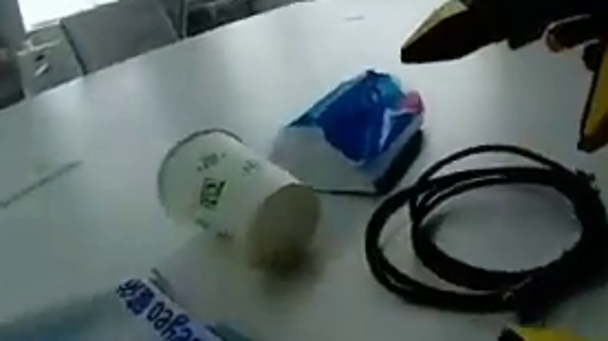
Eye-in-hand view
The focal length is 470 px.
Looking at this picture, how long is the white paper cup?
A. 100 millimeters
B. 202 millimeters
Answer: A.
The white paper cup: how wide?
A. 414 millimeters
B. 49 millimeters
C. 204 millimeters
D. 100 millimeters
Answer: B.
